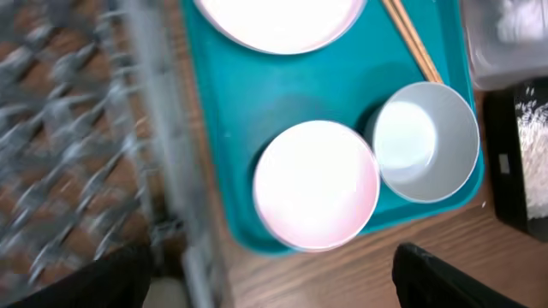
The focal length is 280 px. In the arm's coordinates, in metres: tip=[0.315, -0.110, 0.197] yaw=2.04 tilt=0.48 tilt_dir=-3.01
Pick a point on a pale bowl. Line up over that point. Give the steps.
Pale bowl: at (425, 141)
Going straight down, the gripper lands at: (240, 186)
Error right in the picture ≈ 0.216 m
Error up in the picture ≈ 0.051 m
Picture right, in the arm's axes = (cos(yaw), sin(yaw)) = (cos(2.04), sin(2.04)) = (-0.452, 0.892)
Picture up, in the arm's axes = (-sin(yaw), cos(yaw)) = (-0.892, -0.452)
Move = error right × picture right + error up × picture up = 0.216 × (-0.452, 0.892) + 0.051 × (-0.892, -0.452) = (-0.143, 0.170) m
New position = tip + move = (0.315, -0.110) + (-0.143, 0.170) = (0.172, 0.060) m
Distance to move = √((-0.143)² + 0.170²) = 0.222 m
Lined up before the move (within 0.02 m)? 0.222 ≥ 0.02, so no
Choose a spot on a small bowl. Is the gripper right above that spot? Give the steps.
Small bowl: at (317, 184)
Going straight down, the gripper lands at: (240, 186)
Error right in the picture ≈ 0.081 m
Error up in the picture ≈ 0.003 m
Picture right, in the arm's axes = (cos(yaw), sin(yaw)) = (cos(2.04), sin(2.04)) = (-0.452, 0.892)
Picture up, in the arm's axes = (-sin(yaw), cos(yaw)) = (-0.892, -0.452)
Move = error right × picture right + error up × picture up = 0.081 × (-0.452, 0.892) + 0.003 × (-0.892, -0.452) = (-0.039, 0.071) m
New position = tip + move = (0.315, -0.110) + (-0.039, 0.071) = (0.276, -0.039) m
Distance to move = √((-0.039)² + 0.071²) = 0.081 m
Lined up (within 0.02 m)? 0.081 ≥ 0.02, so no
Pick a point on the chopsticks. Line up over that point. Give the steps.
Chopsticks: at (411, 38)
Going straight down, the gripper lands at: (240, 186)
Error right in the picture ≈ 0.193 m
Error up in the picture ≈ 0.169 m
Picture right, in the arm's axes = (cos(yaw), sin(yaw)) = (cos(2.04), sin(2.04)) = (-0.452, 0.892)
Picture up, in the arm's axes = (-sin(yaw), cos(yaw)) = (-0.892, -0.452)
Move = error right × picture right + error up × picture up = 0.193 × (-0.452, 0.892) + 0.169 × (-0.892, -0.452) = (-0.238, 0.096) m
New position = tip + move = (0.315, -0.110) + (-0.238, 0.096) = (0.077, -0.014) m
Distance to move = √((-0.238)² + 0.096²) = 0.257 m
Lined up before the move (within 0.02 m)? 0.257 ≥ 0.02, so no
